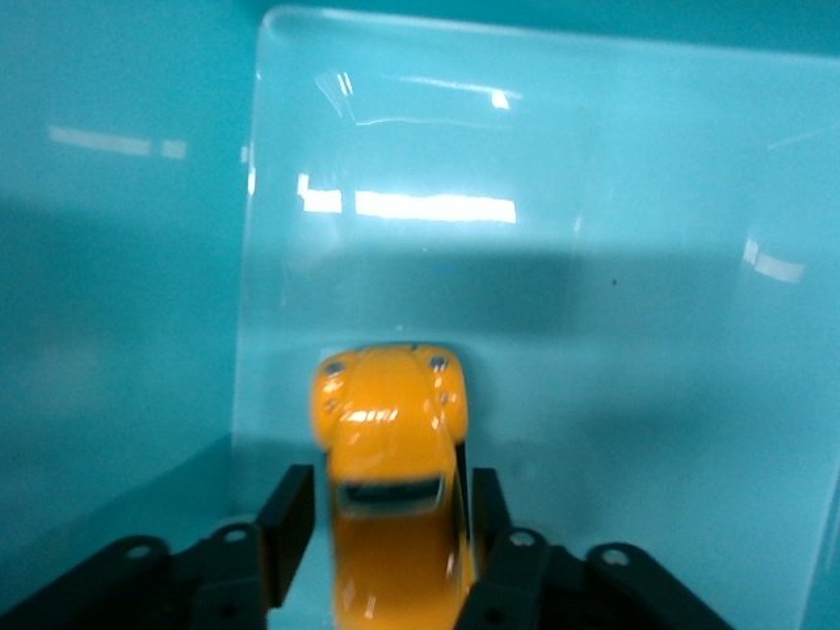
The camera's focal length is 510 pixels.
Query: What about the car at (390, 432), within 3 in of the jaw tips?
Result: Yes
